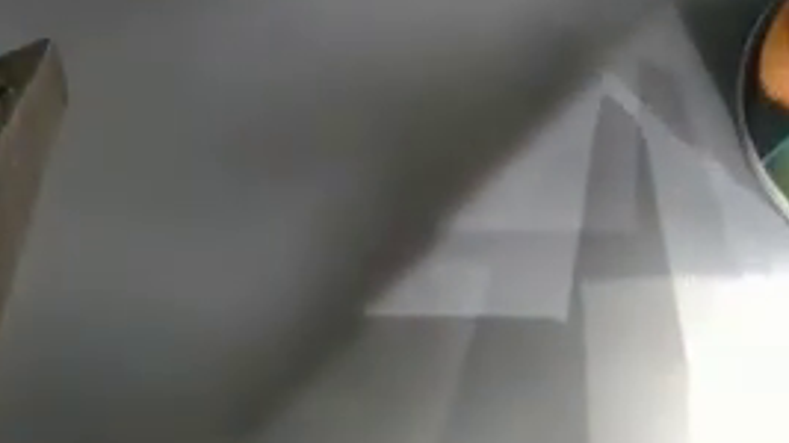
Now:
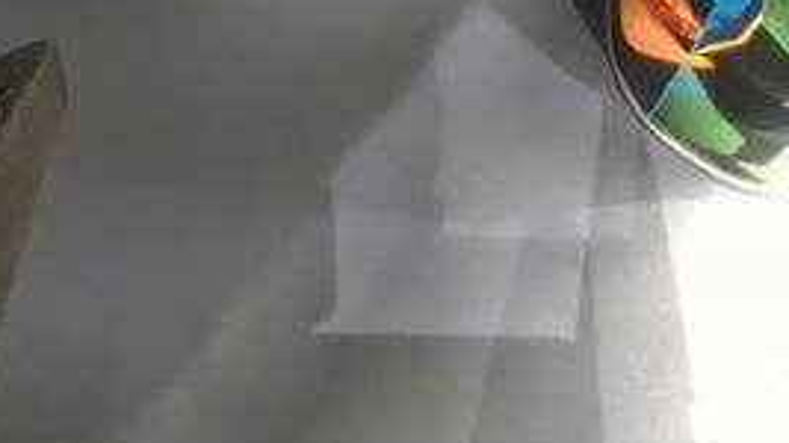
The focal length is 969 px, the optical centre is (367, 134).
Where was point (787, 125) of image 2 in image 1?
out of view
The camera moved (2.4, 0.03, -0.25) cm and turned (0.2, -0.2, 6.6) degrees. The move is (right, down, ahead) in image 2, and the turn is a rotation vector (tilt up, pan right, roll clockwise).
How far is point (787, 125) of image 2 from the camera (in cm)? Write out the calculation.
Match in image 1: out of view, so can't triangulate
Depth: about 14.8 cm
